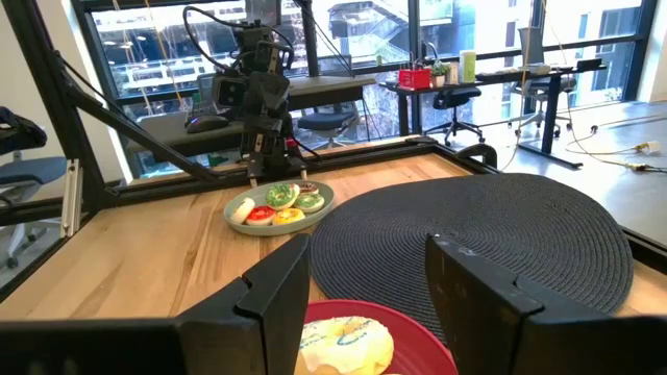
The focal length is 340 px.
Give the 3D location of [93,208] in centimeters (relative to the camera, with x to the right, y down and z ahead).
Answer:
(-48.7, 3.9, 66.4)

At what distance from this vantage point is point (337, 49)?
3.42m

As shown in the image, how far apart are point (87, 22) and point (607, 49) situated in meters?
5.74

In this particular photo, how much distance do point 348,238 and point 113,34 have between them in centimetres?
385.2

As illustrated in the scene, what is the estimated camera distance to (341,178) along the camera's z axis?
0.70 metres

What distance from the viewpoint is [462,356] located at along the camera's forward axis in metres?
0.08

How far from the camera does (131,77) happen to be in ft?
11.05

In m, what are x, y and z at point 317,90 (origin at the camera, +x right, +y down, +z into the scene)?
(-0.064, -0.315, 1.067)

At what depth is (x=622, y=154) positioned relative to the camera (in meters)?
3.01

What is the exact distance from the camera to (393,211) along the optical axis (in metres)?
0.53

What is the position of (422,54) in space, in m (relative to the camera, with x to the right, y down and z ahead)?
(0.898, -1.426, 3.551)

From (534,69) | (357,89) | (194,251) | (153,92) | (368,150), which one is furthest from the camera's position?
(153,92)

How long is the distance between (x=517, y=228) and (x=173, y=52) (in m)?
3.72

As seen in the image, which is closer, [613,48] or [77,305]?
[77,305]

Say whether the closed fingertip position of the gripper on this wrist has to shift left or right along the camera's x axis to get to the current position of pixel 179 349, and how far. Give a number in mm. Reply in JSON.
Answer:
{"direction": "left", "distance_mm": 27}

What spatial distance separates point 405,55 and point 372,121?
86.0cm

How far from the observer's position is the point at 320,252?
0.45 metres

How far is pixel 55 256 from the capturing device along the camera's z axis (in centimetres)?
51.1

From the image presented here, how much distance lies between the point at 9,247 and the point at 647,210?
14.207 ft

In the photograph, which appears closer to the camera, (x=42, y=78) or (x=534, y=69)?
(x=42, y=78)

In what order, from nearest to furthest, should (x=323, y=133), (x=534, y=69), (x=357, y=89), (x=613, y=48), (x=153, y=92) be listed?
(x=357, y=89) < (x=534, y=69) < (x=323, y=133) < (x=153, y=92) < (x=613, y=48)

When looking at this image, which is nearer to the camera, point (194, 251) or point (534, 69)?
point (194, 251)

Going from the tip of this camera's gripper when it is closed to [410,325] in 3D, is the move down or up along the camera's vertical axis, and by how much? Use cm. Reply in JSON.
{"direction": "down", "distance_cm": 9.3}

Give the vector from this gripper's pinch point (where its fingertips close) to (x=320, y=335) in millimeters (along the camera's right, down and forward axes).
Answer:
(-23, 88, 134)

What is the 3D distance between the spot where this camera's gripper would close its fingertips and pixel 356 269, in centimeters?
30.4

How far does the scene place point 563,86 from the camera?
2732 mm

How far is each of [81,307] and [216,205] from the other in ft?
0.92
